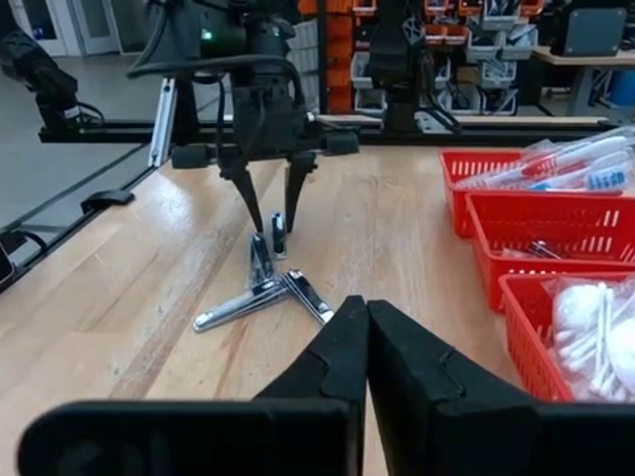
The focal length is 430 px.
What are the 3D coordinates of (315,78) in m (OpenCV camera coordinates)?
(-0.010, -0.938, 2.518)

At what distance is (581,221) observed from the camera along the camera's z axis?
392 mm

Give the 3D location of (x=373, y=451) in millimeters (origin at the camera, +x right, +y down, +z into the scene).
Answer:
(29, 112, 221)

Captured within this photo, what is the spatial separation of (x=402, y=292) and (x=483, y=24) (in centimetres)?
198.3

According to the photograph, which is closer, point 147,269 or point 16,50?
point 147,269

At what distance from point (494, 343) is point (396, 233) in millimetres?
178

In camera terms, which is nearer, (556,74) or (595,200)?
(595,200)

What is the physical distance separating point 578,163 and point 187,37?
365 mm

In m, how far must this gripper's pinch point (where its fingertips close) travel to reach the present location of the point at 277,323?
0.23

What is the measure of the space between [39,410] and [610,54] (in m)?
2.39

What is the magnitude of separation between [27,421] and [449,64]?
2.22m

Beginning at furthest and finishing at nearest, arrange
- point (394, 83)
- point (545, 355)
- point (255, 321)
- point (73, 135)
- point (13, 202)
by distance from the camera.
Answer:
point (13, 202), point (73, 135), point (394, 83), point (255, 321), point (545, 355)

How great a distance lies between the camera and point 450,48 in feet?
6.68

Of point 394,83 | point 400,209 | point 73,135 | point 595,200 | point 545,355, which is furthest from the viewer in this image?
point 73,135

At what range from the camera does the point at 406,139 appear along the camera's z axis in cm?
67.5

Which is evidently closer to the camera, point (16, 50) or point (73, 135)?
point (16, 50)

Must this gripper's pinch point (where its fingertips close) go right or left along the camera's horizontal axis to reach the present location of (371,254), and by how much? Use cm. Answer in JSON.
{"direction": "right", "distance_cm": 3.9}

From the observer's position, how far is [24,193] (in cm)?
248.3

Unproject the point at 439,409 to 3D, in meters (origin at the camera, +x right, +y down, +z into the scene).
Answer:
(0.016, 0.022, 0.055)

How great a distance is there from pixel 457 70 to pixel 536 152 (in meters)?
1.89

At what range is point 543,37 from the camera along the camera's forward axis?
2025 millimetres

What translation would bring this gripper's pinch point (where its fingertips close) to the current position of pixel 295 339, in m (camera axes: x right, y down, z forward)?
(-0.028, 0.055, 0.203)

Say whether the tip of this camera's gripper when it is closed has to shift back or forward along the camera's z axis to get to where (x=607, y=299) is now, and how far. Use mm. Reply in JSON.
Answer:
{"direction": "forward", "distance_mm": 132}

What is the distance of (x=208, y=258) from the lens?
416 mm

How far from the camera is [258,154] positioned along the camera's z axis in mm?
377

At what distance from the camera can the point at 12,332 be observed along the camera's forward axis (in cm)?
33.3

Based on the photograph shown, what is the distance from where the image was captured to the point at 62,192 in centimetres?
244.5
